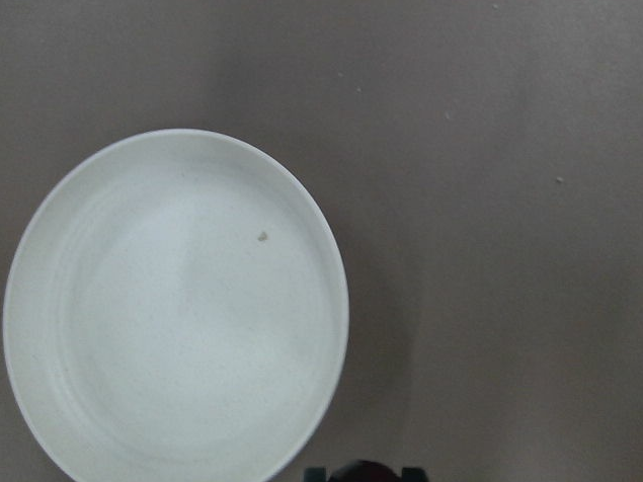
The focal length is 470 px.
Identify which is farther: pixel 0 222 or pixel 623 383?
pixel 0 222

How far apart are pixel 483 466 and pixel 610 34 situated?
0.234 m

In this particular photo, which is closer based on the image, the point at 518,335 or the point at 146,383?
the point at 518,335

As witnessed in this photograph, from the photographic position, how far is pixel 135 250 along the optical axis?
282mm

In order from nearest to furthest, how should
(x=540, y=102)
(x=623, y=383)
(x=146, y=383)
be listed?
(x=623, y=383) → (x=540, y=102) → (x=146, y=383)

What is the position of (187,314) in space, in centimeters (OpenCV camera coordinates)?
(-7.7, 4.2, 27.1)

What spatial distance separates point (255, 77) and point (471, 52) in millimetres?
126

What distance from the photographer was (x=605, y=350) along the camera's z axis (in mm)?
231

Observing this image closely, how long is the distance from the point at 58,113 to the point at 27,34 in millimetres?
66

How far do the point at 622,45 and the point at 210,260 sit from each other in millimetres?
252

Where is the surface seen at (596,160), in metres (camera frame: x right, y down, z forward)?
(0.142, -0.042, 0.241)

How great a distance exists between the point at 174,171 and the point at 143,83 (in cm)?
6.9

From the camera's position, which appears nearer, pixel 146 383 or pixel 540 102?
pixel 540 102

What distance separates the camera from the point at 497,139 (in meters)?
0.252

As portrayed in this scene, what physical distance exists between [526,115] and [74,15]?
0.974 feet

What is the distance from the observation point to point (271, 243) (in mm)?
265

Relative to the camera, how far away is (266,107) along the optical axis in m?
0.280

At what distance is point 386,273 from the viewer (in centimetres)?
25.5

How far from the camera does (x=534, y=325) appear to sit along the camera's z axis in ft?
0.782

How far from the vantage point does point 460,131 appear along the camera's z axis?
0.841 ft

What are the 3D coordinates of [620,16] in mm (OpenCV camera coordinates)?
(159, -119, 246)

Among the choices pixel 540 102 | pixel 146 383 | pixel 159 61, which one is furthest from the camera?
pixel 159 61

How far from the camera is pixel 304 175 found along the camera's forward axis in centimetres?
27.1
